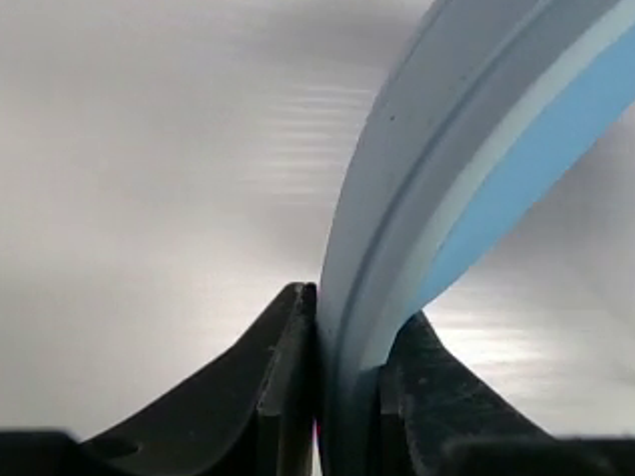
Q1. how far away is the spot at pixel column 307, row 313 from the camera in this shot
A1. 12.8 cm

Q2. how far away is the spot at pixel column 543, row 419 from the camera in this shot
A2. 30.5 cm

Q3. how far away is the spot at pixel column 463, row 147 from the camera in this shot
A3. 9.4 cm

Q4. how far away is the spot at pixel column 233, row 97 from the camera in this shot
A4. 24.5 cm

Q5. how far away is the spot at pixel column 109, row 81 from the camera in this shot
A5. 23.5 cm

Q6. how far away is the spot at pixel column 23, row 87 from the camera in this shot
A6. 23.0 cm

